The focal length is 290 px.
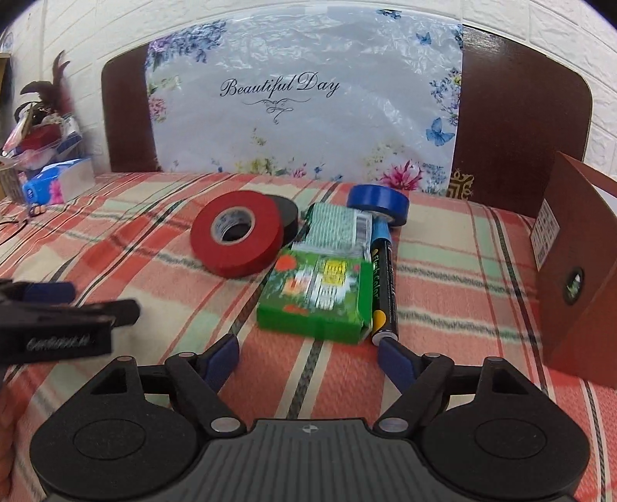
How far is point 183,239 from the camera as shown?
0.23m

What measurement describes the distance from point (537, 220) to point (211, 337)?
0.30 metres

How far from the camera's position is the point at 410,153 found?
1.033 feet

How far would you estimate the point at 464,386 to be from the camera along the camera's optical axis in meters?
0.08

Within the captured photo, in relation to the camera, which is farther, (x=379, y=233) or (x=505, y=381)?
(x=379, y=233)

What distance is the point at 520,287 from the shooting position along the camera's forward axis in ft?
0.61

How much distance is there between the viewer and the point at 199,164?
0.40 m

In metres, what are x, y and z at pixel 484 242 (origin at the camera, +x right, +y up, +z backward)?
(0.163, 0.023, -0.234)

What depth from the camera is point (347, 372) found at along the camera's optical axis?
0.14 meters

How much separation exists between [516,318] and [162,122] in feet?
1.69

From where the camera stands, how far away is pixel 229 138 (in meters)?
0.36

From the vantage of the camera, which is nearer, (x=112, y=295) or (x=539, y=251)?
(x=112, y=295)

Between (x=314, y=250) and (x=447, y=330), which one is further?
(x=314, y=250)

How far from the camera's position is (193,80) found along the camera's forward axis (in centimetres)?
31.9

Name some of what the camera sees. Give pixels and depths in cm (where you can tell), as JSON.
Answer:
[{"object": "brown box", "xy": [579, 278]}, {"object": "blue tape roll", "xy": [379, 202], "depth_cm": 22.3}, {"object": "black tape roll", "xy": [288, 219]}, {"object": "green box", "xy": [317, 298], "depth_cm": 15.5}, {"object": "red tape roll", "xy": [236, 238], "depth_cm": 19.9}, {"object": "teal packet", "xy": [334, 229], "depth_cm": 20.2}]

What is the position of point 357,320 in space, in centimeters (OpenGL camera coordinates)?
(2.3, -2.7, -14.4)

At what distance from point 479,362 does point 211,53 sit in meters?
0.45

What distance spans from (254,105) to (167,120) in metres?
0.16
